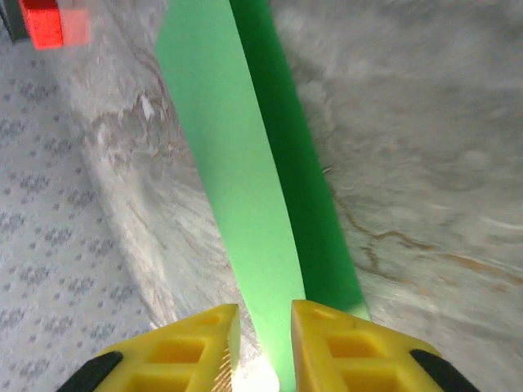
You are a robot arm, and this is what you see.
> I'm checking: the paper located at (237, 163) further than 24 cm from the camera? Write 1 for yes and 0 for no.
0
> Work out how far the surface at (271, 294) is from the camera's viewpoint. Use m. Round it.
about 0.17 m
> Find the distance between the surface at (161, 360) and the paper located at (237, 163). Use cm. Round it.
about 9 cm
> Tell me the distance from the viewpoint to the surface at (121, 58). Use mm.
about 237 mm
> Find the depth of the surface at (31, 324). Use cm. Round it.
about 63 cm
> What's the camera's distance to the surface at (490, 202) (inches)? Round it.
about 3 in
